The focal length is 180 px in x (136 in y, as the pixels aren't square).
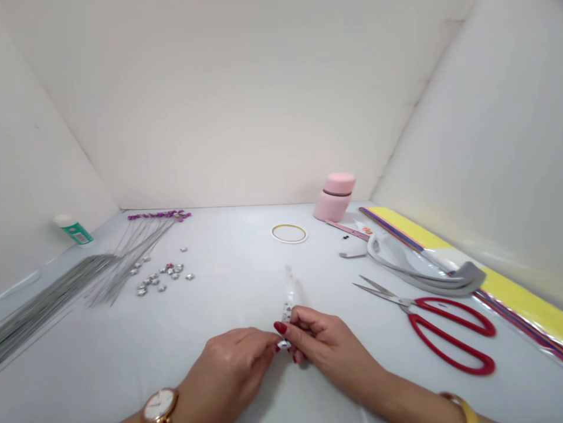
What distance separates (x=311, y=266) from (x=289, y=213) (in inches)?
9.12

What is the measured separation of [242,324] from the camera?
0.258 meters

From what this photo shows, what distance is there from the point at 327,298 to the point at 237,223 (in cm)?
29.0

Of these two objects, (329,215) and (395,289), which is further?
(329,215)

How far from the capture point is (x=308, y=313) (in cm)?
22.2

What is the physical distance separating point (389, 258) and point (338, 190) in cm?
22.0

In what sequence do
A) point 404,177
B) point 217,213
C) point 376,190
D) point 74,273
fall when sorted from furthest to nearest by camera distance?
point 376,190 → point 404,177 → point 217,213 → point 74,273

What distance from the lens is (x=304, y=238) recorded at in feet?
1.499

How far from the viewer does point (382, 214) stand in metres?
1.140

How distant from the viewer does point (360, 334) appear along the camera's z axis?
0.921 feet

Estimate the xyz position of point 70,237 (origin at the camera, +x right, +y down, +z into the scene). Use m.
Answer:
(-0.428, 0.072, 0.299)

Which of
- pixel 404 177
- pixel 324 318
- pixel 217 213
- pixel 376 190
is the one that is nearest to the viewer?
pixel 324 318

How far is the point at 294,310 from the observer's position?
0.226 meters

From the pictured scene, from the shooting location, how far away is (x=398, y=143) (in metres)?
0.580

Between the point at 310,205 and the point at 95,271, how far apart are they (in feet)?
1.896

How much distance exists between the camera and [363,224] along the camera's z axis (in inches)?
21.19

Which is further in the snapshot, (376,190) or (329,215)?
(376,190)

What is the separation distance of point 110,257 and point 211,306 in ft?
0.826

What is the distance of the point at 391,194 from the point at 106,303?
756 millimetres

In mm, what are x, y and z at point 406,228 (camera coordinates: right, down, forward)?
(619, 115, 1066)

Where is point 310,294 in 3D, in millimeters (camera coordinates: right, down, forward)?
(46, 186, 321)

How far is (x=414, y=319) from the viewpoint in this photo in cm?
30.8
